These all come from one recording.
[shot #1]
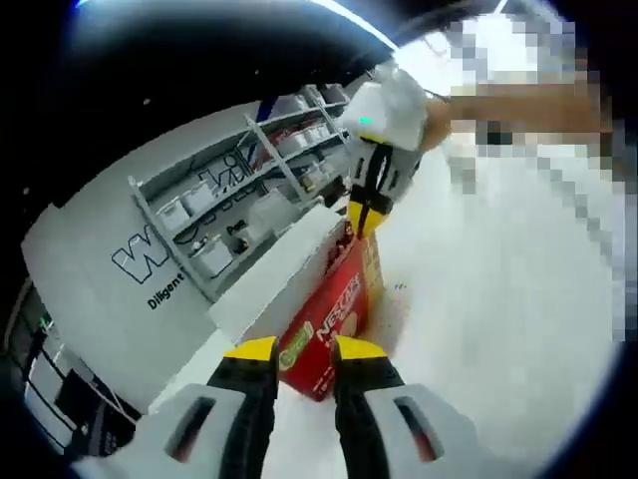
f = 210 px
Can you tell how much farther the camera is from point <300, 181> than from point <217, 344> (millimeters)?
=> 2330
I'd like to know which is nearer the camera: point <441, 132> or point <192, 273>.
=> point <441, 132>
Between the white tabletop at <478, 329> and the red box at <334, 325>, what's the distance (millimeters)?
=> 193
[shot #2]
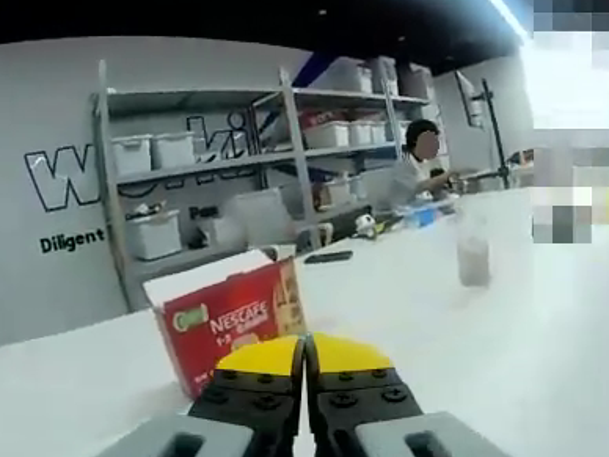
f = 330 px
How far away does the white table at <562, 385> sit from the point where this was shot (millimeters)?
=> 271
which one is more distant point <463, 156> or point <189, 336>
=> point <463, 156>
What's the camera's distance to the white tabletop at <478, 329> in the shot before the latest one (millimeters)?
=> 182
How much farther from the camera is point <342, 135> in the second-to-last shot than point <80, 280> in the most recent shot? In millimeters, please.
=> 1094
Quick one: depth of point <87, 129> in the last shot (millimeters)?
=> 2085
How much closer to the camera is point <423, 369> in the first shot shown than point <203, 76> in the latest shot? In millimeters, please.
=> 2565
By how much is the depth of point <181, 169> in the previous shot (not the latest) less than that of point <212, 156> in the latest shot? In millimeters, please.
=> 853
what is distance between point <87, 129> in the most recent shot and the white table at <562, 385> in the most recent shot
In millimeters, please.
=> 2855
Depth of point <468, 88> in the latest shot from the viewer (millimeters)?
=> 1866
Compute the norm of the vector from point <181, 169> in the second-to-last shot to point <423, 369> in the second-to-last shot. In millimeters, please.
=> 2381
